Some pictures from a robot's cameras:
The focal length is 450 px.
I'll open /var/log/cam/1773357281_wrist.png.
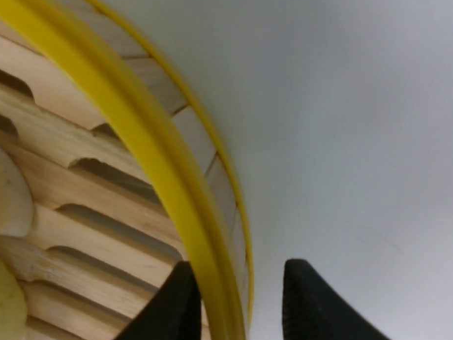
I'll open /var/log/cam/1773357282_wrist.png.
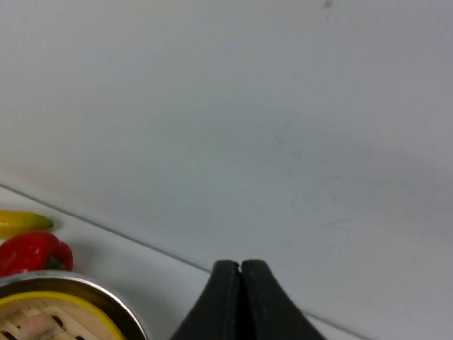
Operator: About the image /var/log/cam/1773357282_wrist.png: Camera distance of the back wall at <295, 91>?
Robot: 33.2 cm
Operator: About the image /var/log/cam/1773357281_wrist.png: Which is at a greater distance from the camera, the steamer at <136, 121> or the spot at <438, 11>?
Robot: The spot at <438, 11>
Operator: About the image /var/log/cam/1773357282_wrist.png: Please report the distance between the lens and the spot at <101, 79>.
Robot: 41.8 cm
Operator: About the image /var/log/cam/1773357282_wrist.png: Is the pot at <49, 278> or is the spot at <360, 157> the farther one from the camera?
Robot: The pot at <49, 278>
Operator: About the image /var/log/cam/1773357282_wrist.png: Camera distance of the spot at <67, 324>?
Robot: 48.7 cm
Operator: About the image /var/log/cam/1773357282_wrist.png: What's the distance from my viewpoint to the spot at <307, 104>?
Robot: 33.6 cm
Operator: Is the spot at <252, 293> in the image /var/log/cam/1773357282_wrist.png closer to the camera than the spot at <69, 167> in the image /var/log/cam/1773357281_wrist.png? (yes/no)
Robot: Yes
